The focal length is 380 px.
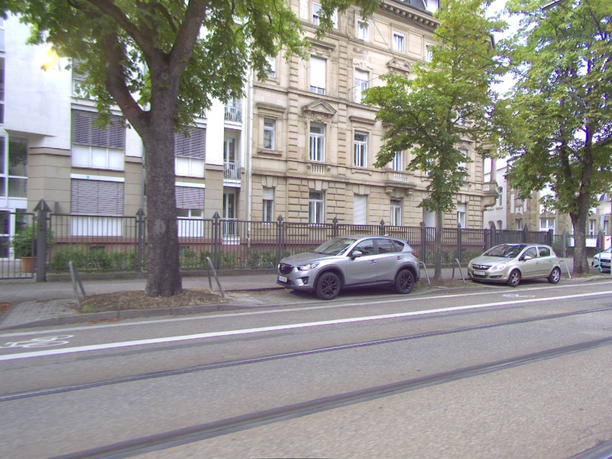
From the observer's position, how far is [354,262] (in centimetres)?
1027

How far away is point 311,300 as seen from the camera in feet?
31.5

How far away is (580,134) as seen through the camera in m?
16.0

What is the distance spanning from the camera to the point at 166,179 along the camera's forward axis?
8.37 m

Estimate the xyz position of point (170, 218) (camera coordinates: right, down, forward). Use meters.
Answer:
(-3.08, -0.23, 8.48)

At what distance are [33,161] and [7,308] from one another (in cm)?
1074

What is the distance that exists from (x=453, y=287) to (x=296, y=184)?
38.2 ft

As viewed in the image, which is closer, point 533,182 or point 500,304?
point 500,304

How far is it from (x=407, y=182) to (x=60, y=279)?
2058 cm

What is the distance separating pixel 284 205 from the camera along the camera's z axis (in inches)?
840

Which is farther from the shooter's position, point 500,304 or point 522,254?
point 522,254

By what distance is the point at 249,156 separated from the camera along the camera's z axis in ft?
66.8

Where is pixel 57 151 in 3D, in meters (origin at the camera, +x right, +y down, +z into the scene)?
(-10.70, -3.24, 15.96)

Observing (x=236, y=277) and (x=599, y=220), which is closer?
(x=236, y=277)

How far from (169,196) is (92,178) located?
1062cm

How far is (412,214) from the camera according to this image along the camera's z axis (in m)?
26.2

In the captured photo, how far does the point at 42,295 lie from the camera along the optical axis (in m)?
8.75

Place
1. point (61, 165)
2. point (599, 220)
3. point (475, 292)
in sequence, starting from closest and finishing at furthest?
point (475, 292) → point (61, 165) → point (599, 220)

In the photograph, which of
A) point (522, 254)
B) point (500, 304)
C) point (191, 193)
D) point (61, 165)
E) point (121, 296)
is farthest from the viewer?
point (191, 193)

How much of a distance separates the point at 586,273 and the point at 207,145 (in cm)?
1838

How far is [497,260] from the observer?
13.6m

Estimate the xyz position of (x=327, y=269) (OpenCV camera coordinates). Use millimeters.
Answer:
(565, 1052, 10215)

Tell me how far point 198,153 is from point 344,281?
39.9 ft
